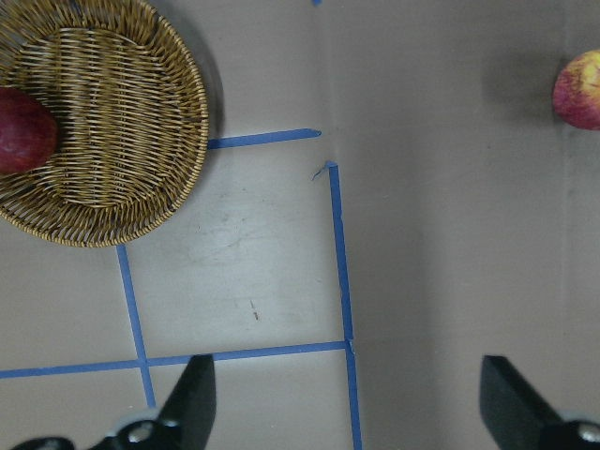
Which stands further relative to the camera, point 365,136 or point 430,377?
point 430,377

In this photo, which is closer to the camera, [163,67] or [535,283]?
[163,67]

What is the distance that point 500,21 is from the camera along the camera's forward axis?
0.418 meters

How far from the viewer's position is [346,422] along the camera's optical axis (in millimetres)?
532

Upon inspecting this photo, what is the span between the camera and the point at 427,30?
42.1 cm

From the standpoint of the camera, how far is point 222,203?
46.7cm

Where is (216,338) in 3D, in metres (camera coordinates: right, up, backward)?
(-0.107, -0.132, -0.506)

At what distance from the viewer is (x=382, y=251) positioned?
0.478m

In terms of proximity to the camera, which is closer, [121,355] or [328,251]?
[328,251]

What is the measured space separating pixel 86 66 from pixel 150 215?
0.158 meters

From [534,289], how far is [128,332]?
46.3 cm

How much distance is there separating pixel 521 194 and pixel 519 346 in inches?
7.05

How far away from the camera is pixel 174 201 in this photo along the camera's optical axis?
0.430 metres

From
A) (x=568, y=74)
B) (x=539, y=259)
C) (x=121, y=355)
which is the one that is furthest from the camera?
(x=121, y=355)

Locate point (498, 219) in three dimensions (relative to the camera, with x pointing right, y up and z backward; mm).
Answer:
(203, 5, -467)

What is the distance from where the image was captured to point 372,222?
470mm

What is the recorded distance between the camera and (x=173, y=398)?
0.113 m

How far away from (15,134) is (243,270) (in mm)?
247

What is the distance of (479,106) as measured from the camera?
0.438 m

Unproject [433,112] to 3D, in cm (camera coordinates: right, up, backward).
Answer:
(12.6, 11.3, -44.0)

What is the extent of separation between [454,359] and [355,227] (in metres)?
0.198

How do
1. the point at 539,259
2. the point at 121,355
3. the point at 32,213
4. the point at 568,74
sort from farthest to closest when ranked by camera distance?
the point at 121,355 > the point at 539,259 > the point at 32,213 > the point at 568,74

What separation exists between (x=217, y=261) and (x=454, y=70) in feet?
1.032
